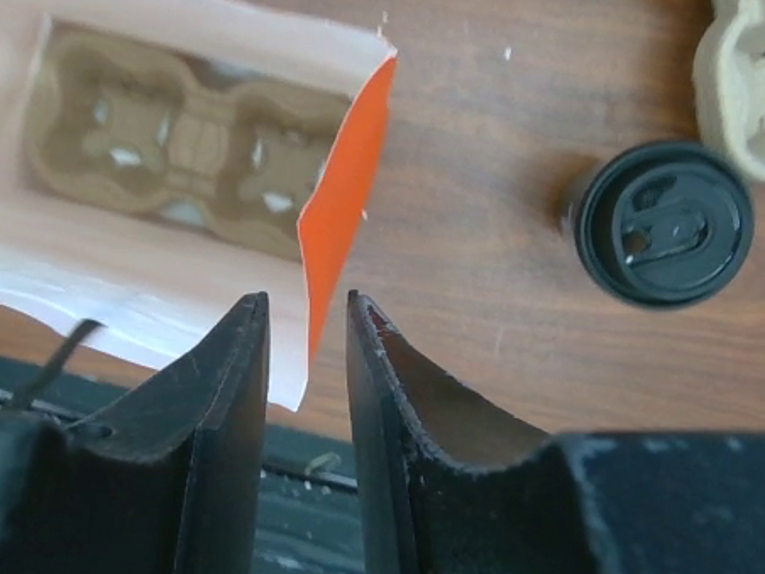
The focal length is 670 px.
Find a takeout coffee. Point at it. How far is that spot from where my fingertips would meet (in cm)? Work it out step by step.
Where the fingertips would meet: at (305, 307), depth ≈ 14.9 cm
Takeout coffee: at (665, 222), depth ≈ 33.6 cm
Forward = object depth − fingertip depth = 33.6 − 14.9 = 18.7 cm
Right of the fingertips ≈ 18.1 cm
Down from the fingertips ≈ -2.0 cm
Straight-line distance = √(forward² + right² + down²) = √(18.7² + 18.1² + (-2.0)²) = 26.1 cm
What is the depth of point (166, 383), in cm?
9.5
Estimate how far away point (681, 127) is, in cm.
43.0
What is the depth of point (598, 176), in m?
0.350
